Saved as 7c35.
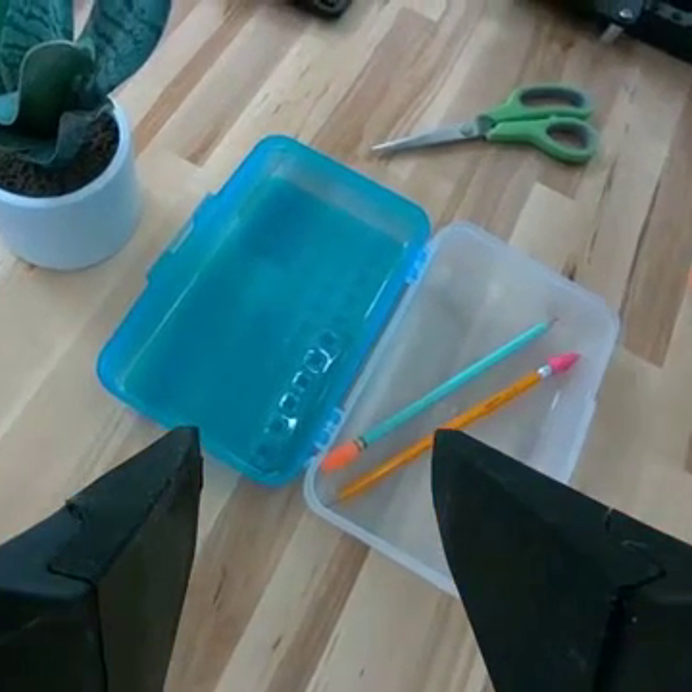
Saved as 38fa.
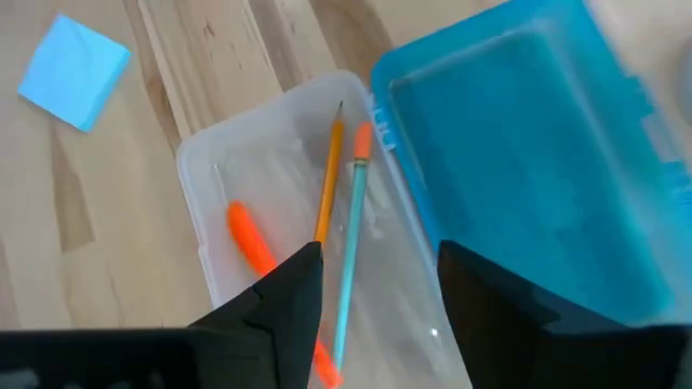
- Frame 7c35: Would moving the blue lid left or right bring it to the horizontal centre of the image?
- Right.
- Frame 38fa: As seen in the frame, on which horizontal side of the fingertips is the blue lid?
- Right.
